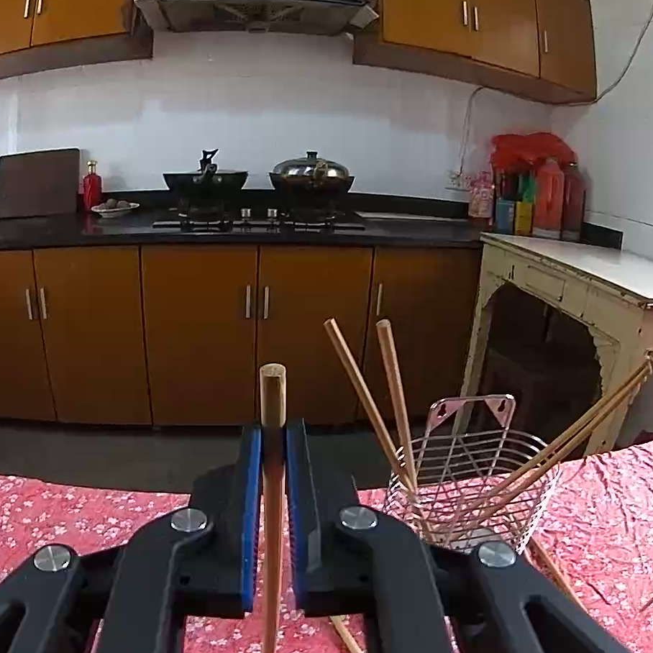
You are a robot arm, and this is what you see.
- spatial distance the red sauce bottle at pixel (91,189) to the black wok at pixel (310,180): 0.902 meters
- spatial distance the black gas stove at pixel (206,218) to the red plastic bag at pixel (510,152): 1.386 meters
